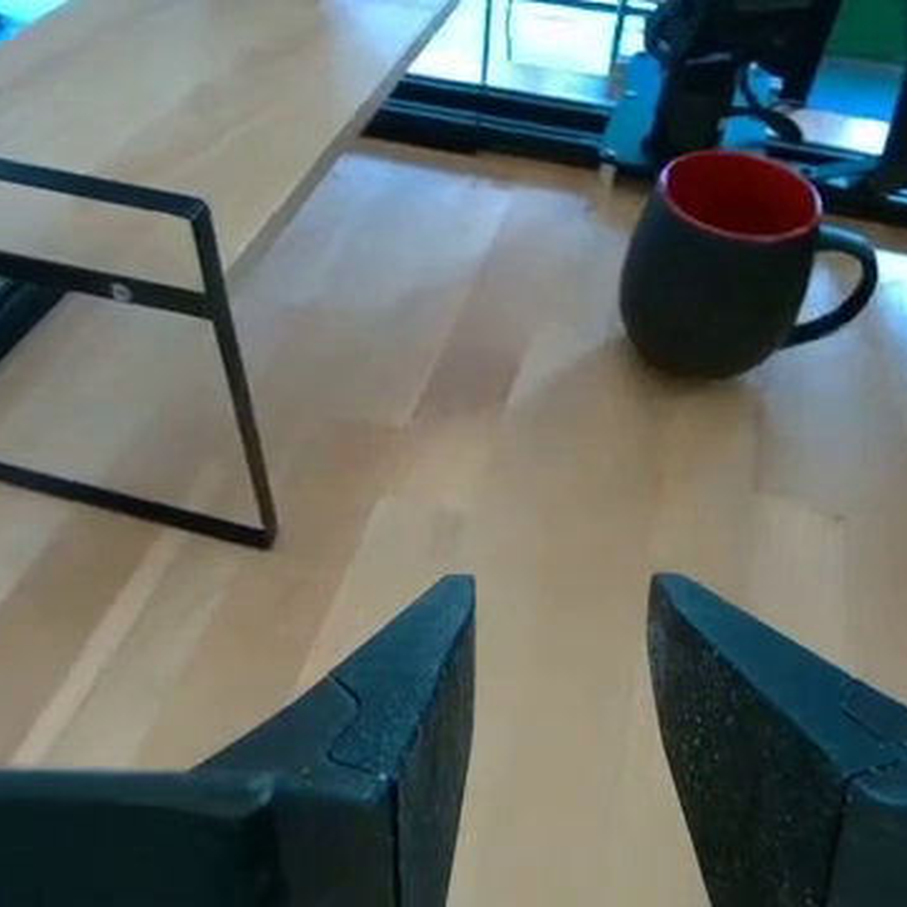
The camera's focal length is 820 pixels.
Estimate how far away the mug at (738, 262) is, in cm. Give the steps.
Physical span ≈ 12.6 cm
Opposite edges: (644, 353), (815, 189)
Apparent span = √((815 − 644)² + (353 − 189)²) = 237 px
Depth = focal length × physical span / apparent span = 820 × 12.6 / 237 = 43.6 cm
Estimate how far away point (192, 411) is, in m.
0.455
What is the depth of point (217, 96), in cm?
38.4
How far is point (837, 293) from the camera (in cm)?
56.3
